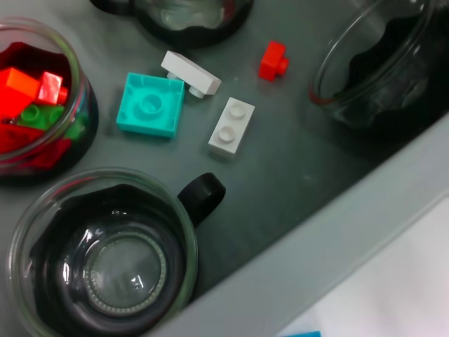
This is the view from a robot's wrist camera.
How wide does the glossy turquoise block at pixel (x=149, y=105) measure? Use inches.

1.3 inches

